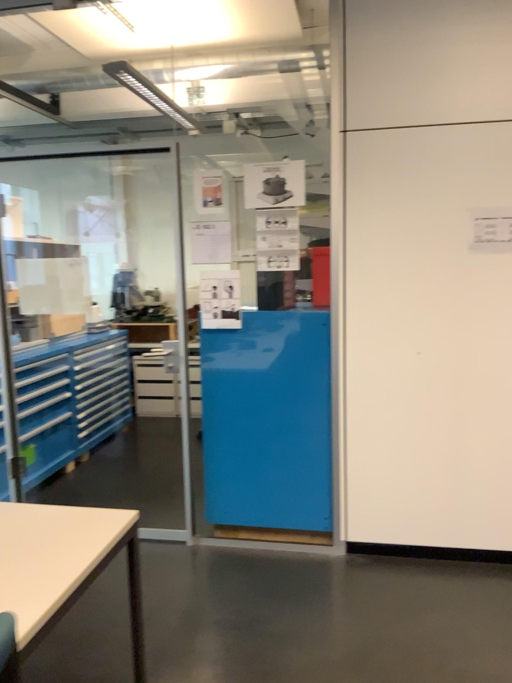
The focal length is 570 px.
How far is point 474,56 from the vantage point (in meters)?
2.53

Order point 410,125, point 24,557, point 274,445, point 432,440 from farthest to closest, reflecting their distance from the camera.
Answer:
point 274,445
point 432,440
point 410,125
point 24,557

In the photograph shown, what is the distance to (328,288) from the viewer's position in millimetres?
2791

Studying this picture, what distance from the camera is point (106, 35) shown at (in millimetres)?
4156

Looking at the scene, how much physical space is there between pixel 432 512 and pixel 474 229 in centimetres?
139

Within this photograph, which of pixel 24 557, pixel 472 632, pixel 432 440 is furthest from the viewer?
pixel 432 440

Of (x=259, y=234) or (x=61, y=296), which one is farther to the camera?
(x=61, y=296)

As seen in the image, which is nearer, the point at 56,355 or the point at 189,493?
the point at 189,493

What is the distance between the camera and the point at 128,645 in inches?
88.0

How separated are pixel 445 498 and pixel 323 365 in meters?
0.89

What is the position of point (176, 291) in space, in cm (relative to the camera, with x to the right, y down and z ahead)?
(-42, -25, 292)

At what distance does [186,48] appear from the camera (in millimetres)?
4426

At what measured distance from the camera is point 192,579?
2.70m

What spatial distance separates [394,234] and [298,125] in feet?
3.66

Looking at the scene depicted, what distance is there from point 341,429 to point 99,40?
3.41m

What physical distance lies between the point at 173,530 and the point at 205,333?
3.72 feet

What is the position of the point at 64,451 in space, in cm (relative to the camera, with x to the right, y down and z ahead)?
(-141, 82, 417)

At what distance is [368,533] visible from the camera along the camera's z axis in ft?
9.58

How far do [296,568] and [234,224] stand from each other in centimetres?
172

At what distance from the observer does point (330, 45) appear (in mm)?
2629

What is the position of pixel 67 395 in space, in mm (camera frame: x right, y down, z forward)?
(-1392, 405, 4164)

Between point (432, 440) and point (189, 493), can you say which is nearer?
point (432, 440)

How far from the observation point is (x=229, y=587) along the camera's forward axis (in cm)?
263
